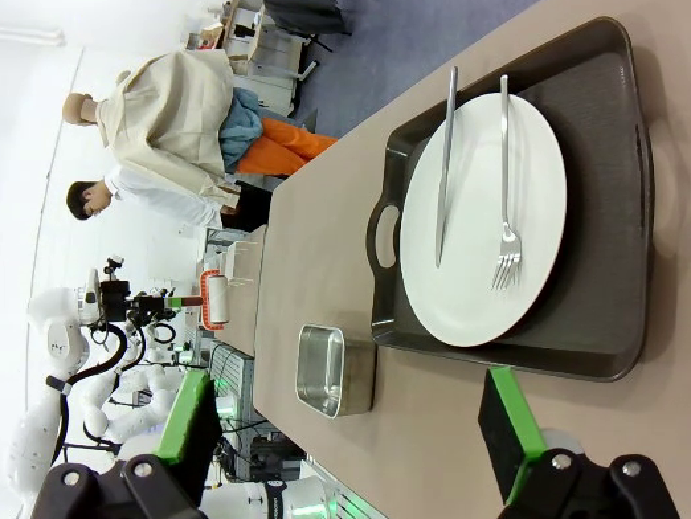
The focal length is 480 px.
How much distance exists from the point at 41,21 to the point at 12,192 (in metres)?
1.838

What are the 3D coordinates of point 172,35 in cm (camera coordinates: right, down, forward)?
(-181.6, -232.6, 443.0)

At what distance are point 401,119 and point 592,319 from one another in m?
0.443

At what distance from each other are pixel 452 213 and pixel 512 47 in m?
0.202

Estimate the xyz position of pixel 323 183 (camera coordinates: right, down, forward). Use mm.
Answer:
(-44, -152, 958)

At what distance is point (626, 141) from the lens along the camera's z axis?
0.334 metres

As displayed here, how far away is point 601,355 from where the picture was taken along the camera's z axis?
0.336 meters

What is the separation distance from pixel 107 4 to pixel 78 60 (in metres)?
0.682

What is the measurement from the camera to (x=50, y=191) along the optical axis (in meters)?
4.099

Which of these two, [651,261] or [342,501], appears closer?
[651,261]

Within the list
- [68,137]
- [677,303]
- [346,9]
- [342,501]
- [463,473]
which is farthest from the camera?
[68,137]

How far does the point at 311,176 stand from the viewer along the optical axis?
3.396 ft

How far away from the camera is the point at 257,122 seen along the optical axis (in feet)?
6.746

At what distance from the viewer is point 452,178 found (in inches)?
20.70

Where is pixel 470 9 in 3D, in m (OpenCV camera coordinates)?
(0.555, -1.121, 1.913)

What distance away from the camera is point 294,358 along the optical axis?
3.220 ft

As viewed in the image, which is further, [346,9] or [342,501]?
[346,9]

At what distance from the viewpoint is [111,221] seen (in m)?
4.336

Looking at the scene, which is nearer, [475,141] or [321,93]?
[475,141]

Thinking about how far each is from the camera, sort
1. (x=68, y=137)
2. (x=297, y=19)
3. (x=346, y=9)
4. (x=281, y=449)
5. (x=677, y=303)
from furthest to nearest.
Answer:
1. (x=68, y=137)
2. (x=346, y=9)
3. (x=297, y=19)
4. (x=281, y=449)
5. (x=677, y=303)

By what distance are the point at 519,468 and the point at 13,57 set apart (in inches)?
223.68

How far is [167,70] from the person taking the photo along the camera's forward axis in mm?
1870

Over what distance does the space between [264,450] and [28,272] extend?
3.237 metres
